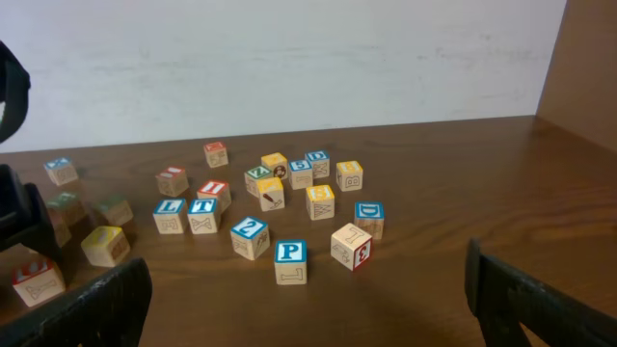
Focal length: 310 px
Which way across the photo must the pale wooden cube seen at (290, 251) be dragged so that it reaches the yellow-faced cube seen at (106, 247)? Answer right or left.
left
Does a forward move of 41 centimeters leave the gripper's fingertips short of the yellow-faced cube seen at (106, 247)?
no
